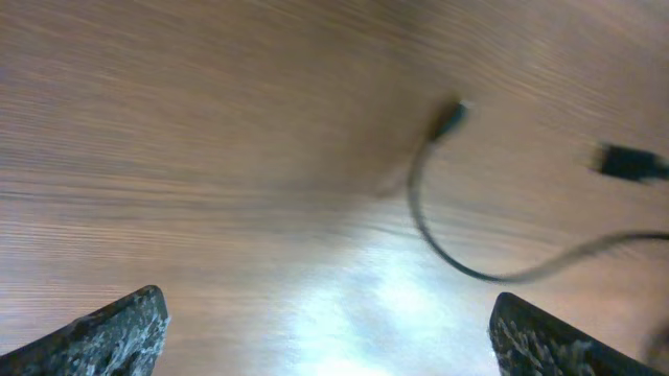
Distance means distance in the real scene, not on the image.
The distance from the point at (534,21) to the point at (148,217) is 399 millimeters.
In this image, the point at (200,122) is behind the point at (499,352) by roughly 153 millimeters.
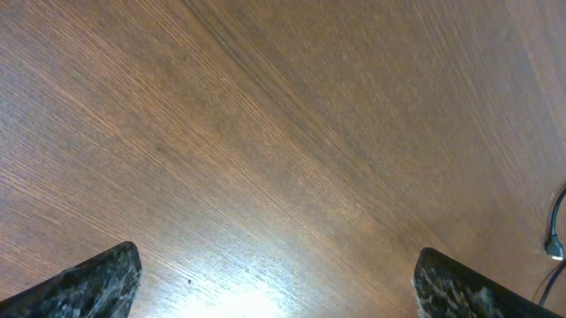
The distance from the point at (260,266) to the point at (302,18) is 244 millimeters.
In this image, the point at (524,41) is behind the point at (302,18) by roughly 93 millimeters.
